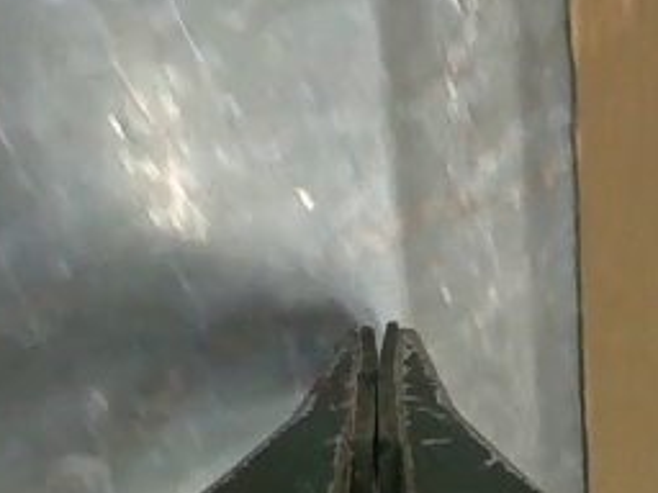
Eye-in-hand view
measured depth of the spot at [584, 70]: 156 millimetres
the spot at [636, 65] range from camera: 146 millimetres
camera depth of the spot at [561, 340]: 170 millimetres
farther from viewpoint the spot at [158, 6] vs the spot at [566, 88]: the spot at [566, 88]
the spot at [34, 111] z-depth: 126 millimetres
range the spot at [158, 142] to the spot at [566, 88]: 67 millimetres
